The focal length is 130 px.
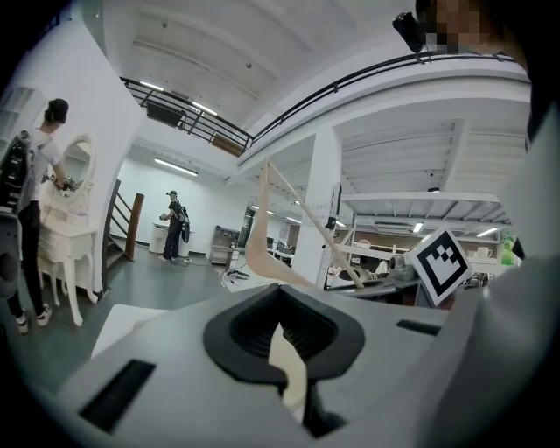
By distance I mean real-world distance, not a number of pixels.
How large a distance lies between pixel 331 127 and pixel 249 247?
5.122ft

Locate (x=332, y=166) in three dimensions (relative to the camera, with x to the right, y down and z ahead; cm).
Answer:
(51.4, -53.0, 115.6)

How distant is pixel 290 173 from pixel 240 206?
2.347m

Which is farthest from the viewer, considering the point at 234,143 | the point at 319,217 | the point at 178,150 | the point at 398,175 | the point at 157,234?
the point at 234,143

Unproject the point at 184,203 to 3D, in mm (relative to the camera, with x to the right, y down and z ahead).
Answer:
(-2742, -540, 3329)

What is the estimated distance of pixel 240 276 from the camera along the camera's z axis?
361.3 cm

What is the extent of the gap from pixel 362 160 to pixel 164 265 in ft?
14.151

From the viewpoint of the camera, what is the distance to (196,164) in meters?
3.245

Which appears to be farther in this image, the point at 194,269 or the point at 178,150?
the point at 194,269

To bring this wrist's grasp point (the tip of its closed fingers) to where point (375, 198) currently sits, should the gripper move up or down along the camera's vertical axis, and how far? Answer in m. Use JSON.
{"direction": "up", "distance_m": 0.238}

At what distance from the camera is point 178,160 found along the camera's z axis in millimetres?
2977

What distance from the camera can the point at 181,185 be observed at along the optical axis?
10.580ft

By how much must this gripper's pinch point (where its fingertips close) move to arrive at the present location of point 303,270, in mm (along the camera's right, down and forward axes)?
(202, 372, 991)

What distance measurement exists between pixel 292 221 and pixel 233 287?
3613 millimetres

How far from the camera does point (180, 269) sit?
2367 mm

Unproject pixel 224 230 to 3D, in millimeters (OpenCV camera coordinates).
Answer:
(-1790, 280, 4143)

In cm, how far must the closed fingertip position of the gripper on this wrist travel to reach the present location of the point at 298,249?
108.0

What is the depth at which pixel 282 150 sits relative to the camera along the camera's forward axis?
182.4cm

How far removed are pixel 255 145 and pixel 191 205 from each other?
2589 mm

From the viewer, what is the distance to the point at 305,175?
9.585 feet

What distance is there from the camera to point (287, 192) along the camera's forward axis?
4293 mm

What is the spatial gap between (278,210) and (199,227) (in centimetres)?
305.2

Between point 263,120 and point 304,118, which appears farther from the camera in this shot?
point 263,120

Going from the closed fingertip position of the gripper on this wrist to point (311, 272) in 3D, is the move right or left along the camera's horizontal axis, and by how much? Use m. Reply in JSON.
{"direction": "right", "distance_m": 0.262}

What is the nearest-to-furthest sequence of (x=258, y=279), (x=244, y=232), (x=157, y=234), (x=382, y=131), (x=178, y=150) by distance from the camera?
(x=382, y=131) → (x=178, y=150) → (x=157, y=234) → (x=258, y=279) → (x=244, y=232)

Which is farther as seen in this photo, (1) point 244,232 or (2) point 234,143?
(1) point 244,232

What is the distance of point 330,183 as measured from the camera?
3.684ft
